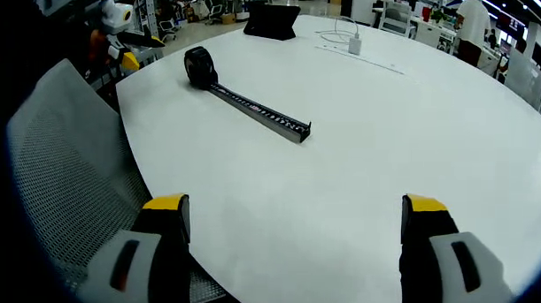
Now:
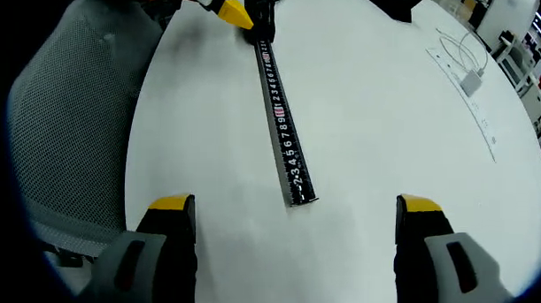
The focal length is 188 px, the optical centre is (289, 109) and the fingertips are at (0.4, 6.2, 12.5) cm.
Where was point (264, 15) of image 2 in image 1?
[208, 64]
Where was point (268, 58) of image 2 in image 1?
[224, 91]
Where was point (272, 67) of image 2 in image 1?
[233, 94]
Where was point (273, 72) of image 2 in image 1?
[237, 97]
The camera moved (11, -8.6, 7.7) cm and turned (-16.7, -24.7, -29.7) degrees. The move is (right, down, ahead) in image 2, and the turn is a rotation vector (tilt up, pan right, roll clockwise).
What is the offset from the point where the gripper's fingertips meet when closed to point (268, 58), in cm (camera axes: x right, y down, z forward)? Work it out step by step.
Match in image 1: (224, 91)
Lens distortion: small
With the camera's turn undone = (224, 91) rotated by (16.7, 24.7, 29.7) degrees = (336, 25)
Shift in x = 336 - 268 = 68 px
Pixels from centre = 336 - 289 = 47 px
Depth = (focal length × move right - pixels from centre × move ahead) / shift = (188 × 11 - 47 × 7.7) / 68 = (2068 - 361.9) / 68 = 1706.1 / 68 = 25.1 cm
Right of the camera ≈ -2.9 cm
Down from the camera ≈ -7.0 cm
From the fingertips = (right, down, depth) - fingertips = (-2.9, -7.0, 25.1) - (0.4, 6.2, 12.5) = (-3.3, -13.2, 12.6) cm
Between the fingers? no
